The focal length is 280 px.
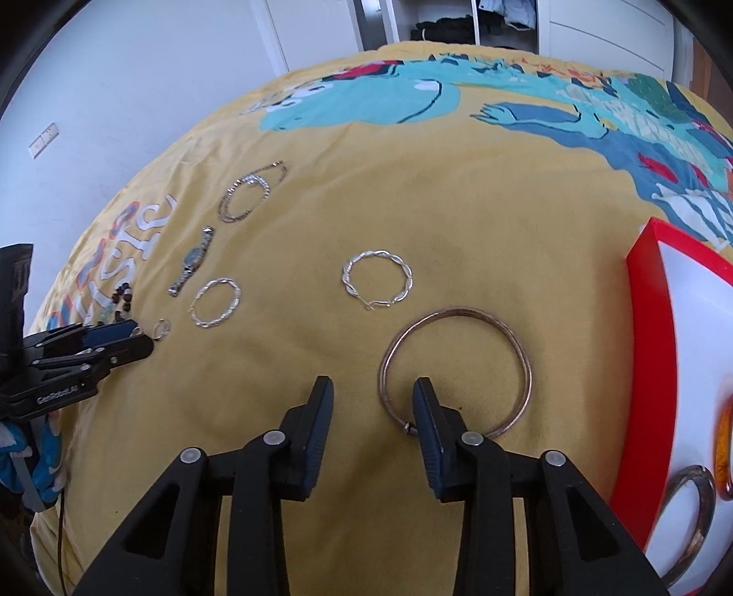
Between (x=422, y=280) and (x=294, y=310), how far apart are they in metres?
0.071

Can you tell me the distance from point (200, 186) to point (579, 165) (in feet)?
1.320

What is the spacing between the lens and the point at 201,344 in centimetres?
15.2

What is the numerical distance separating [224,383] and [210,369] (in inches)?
0.63

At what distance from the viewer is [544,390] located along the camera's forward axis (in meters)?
0.103

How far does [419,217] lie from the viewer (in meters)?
0.168

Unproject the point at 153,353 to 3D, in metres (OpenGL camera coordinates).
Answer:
(-0.157, -0.029, -0.156)

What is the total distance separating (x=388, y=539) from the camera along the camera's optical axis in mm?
86

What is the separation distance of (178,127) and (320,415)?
181.9 centimetres

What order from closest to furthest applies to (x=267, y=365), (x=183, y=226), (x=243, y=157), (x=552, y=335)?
(x=552, y=335) < (x=267, y=365) < (x=183, y=226) < (x=243, y=157)

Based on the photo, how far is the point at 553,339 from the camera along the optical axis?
4.46 inches

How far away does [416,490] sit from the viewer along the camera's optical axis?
9.6 cm

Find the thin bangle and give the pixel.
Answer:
[458, 372]

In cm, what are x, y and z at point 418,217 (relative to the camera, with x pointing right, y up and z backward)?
(2.9, 6.0, -16.9)

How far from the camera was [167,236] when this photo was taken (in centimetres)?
23.5

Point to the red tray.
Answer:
(653, 367)

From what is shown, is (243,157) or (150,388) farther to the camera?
(243,157)

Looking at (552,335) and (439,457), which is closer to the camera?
(439,457)

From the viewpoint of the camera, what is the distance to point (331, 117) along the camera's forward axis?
0.963 feet
